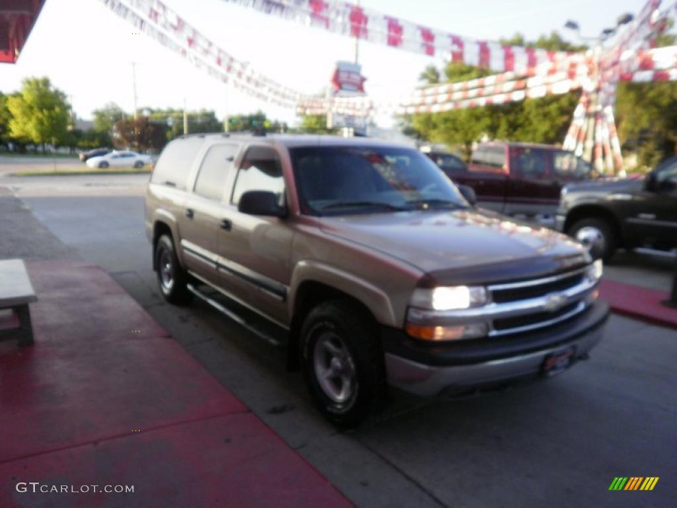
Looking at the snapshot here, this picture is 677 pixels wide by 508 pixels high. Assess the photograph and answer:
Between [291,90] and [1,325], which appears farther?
[291,90]

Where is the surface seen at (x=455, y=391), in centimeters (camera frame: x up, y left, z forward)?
(-75, -63, 306)

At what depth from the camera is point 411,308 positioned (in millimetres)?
2988

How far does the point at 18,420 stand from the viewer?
3.59 meters

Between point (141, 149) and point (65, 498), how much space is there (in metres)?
27.1

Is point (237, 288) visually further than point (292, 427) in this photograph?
Yes

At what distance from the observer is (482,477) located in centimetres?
318

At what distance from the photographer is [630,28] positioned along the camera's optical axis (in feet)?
52.5

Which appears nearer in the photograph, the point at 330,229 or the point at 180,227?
the point at 330,229

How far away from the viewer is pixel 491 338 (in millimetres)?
3105

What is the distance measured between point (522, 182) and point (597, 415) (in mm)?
9101

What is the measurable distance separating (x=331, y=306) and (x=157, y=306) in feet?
11.2

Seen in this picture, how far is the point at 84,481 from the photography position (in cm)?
298

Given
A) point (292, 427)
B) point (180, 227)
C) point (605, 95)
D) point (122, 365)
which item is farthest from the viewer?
point (605, 95)

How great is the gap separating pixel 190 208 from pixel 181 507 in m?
3.14

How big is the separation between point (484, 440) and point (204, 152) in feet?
12.0

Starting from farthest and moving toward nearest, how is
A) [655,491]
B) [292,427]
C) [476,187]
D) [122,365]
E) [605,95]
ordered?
[605,95] > [476,187] > [122,365] > [292,427] > [655,491]

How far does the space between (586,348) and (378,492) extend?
1601 mm

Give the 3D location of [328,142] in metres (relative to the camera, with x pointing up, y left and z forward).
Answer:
(0.90, 0.08, 4.55)

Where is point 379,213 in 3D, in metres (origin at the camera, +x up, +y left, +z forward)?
(0.29, -0.29, 4.03)

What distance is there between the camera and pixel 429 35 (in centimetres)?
1328

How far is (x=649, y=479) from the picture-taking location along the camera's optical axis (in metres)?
3.19

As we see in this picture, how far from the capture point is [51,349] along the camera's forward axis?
477cm
